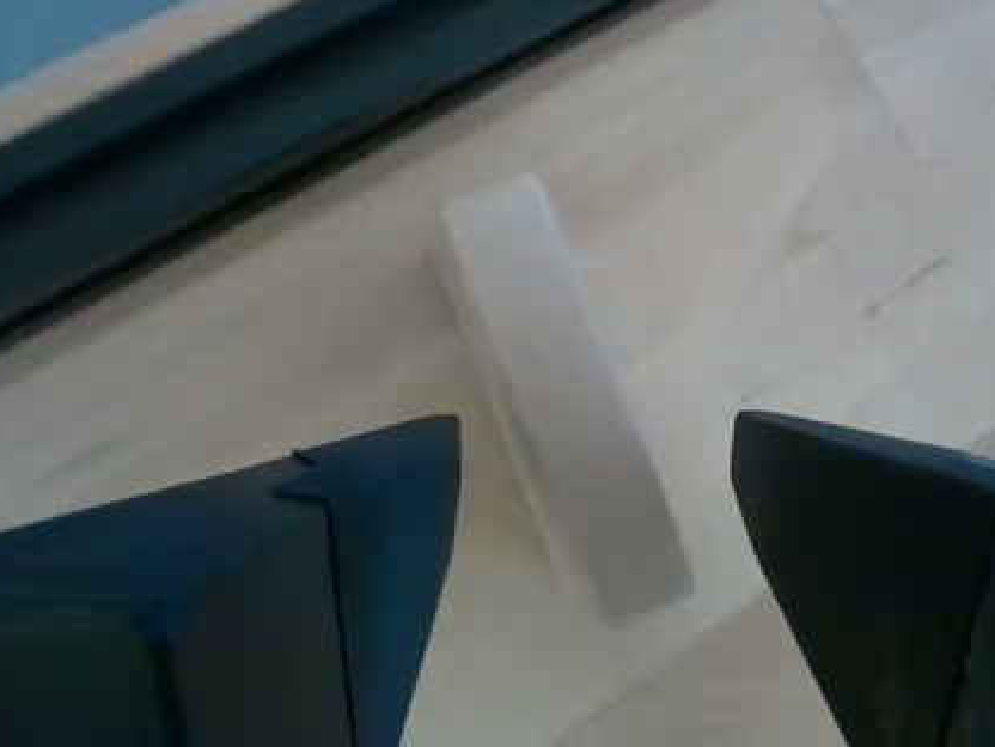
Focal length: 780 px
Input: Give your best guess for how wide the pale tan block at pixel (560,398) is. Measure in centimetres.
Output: 2.0
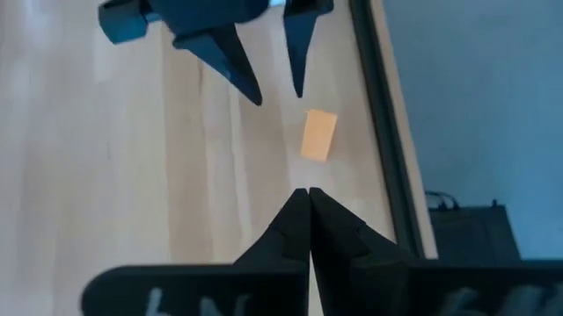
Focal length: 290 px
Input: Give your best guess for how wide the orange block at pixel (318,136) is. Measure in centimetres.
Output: 3.1
